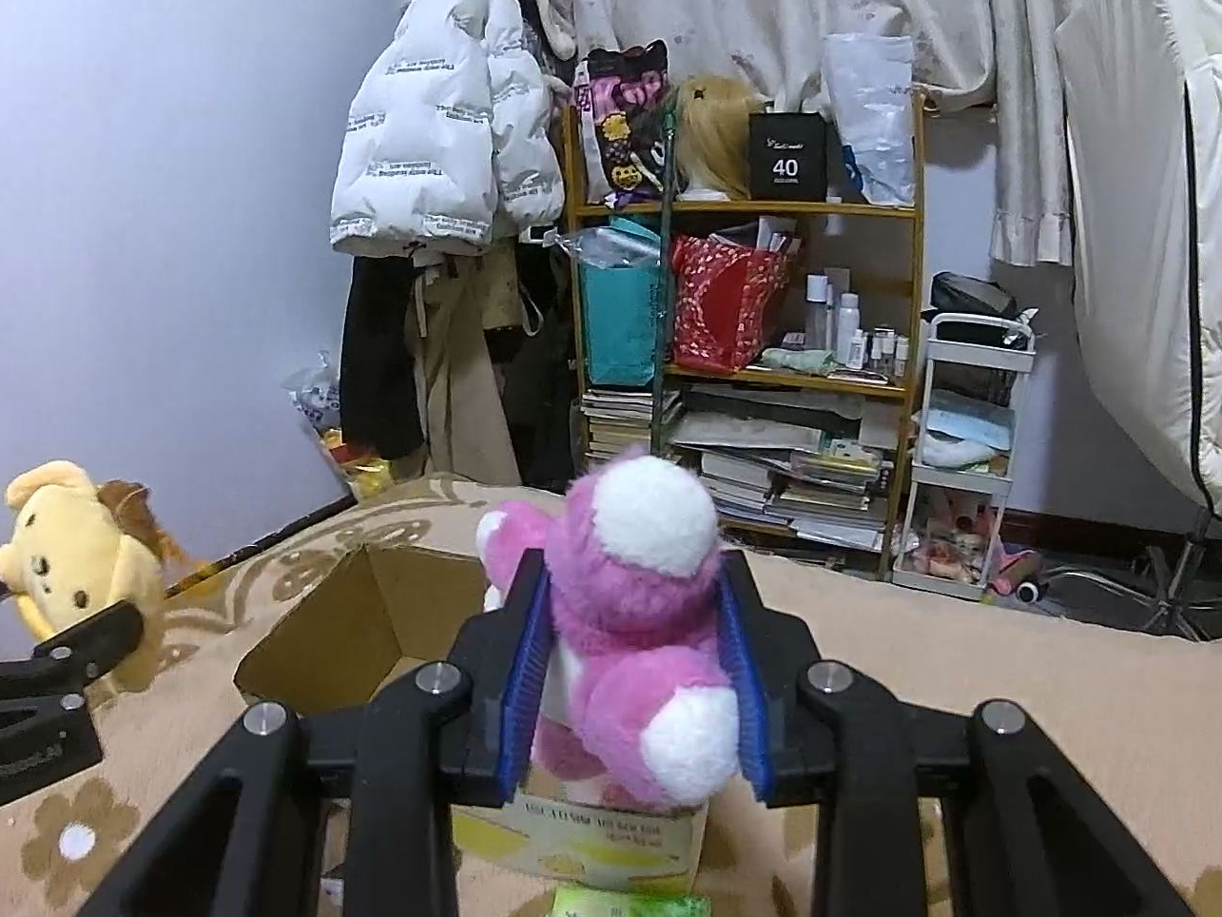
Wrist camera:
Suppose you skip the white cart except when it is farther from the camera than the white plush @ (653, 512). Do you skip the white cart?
no
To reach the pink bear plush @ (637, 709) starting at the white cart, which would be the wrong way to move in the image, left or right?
right
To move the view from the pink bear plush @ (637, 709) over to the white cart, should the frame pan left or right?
right
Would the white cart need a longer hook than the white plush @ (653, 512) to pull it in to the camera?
yes
